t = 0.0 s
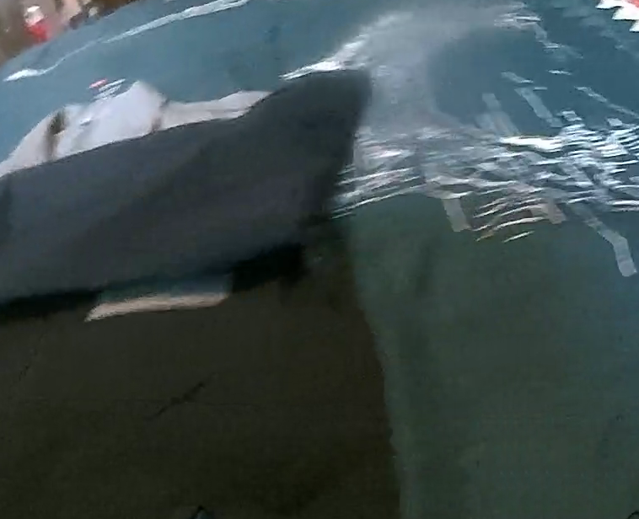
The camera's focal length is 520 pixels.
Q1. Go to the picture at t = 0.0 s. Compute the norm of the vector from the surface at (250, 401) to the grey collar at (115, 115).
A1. 38.3 centimetres.

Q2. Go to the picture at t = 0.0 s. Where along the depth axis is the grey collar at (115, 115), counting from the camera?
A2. 46.4 centimetres.

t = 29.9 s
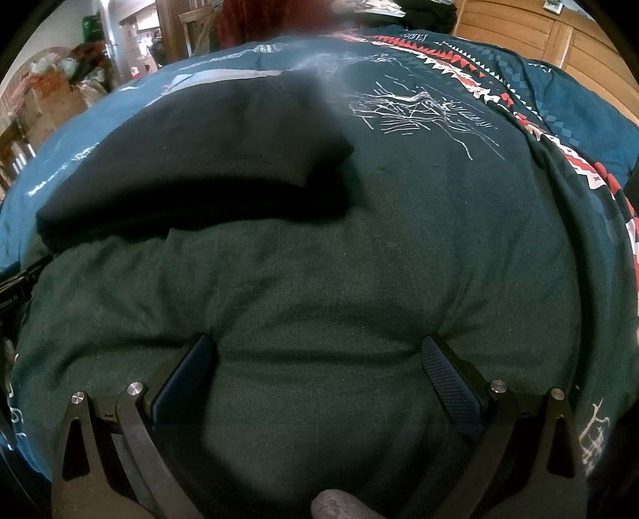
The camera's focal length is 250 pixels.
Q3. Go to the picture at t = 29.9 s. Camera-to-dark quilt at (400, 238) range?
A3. 11.3 centimetres.

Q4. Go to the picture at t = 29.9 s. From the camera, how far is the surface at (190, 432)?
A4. 7.0 centimetres.

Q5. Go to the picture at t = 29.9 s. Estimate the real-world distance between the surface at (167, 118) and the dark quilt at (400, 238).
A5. 22.3 centimetres.

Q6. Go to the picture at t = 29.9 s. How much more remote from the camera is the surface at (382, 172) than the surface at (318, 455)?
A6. 6.7 centimetres.

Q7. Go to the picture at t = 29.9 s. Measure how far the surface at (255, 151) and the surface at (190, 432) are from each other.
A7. 14.1 centimetres.

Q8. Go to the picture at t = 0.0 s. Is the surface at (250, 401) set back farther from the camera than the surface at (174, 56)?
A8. No.

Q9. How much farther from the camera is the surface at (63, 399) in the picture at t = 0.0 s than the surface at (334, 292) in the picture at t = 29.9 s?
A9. 10.6 centimetres.

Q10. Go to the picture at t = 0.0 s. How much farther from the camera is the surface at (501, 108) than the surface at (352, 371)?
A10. 10.5 centimetres.

